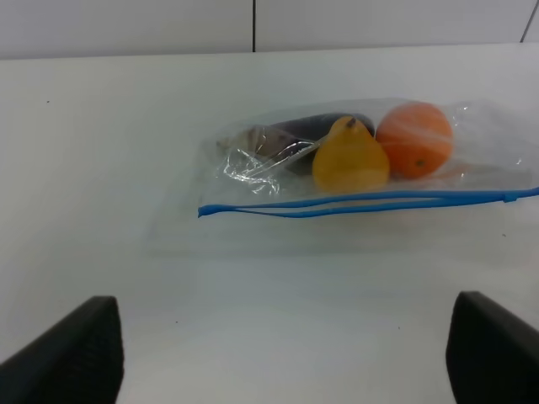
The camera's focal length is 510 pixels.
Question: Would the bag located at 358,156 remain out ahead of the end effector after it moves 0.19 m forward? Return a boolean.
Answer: True

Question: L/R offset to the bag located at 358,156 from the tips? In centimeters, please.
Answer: 7.7 cm to the right.

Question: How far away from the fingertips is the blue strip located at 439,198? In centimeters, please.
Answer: 42.8 cm.

